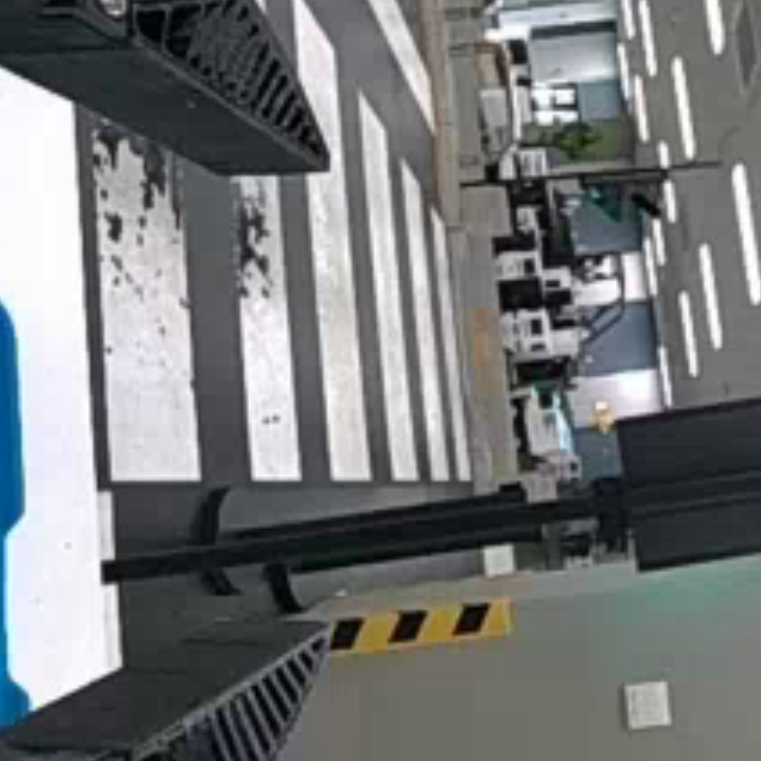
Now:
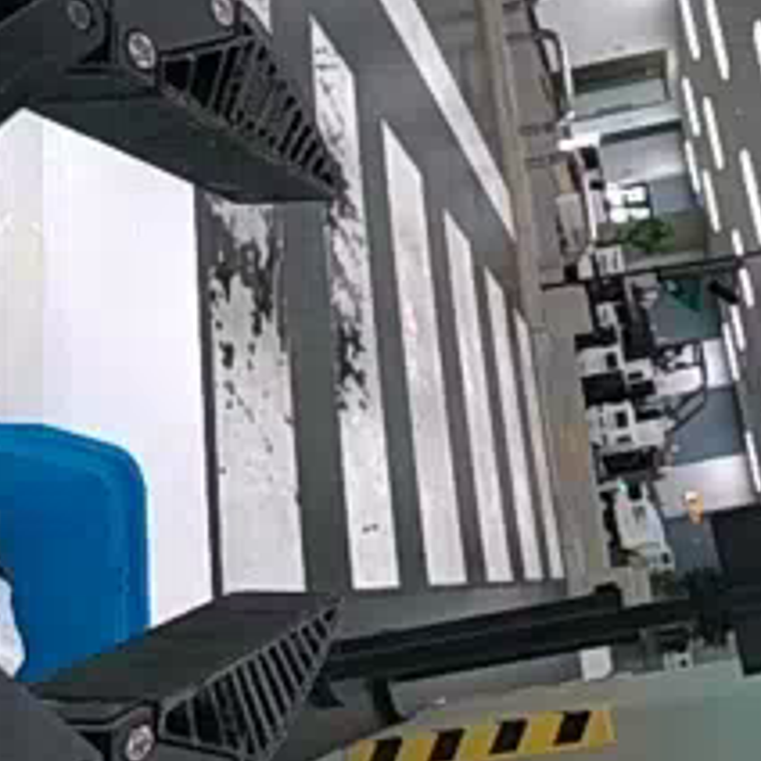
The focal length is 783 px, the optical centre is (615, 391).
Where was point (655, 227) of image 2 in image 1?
[581, 132]
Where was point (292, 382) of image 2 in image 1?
[187, 263]
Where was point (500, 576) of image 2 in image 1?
[406, 475]
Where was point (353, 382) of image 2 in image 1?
[255, 268]
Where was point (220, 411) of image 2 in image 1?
[106, 286]
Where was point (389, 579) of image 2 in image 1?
[290, 472]
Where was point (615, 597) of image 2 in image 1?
[519, 495]
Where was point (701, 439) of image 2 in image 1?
[615, 352]
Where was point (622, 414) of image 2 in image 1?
[537, 322]
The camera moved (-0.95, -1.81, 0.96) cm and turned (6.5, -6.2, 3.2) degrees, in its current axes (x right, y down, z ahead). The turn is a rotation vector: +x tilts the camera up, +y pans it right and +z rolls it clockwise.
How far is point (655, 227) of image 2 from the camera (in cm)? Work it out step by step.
In image 1: (581, 132)
Lens distortion: small
With the camera's turn undone = (581, 132) rotated by (-6.5, 6.2, -3.2) degrees = (654, 227)
Disparity in x = 654 − 655 = -1 px, too small to triangulate
Estimated depth ≈ 1204.4 cm
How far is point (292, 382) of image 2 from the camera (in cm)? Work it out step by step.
In image 1: (187, 263)
Lens distortion: small
With the camera's turn undone = (187, 263) rotated by (-6.5, 6.2, -3.2) degrees = (291, 377)
Disparity in y = 377 − 382 = -5 px, too small to triangulate
Estimated depth ≈ 240.0 cm
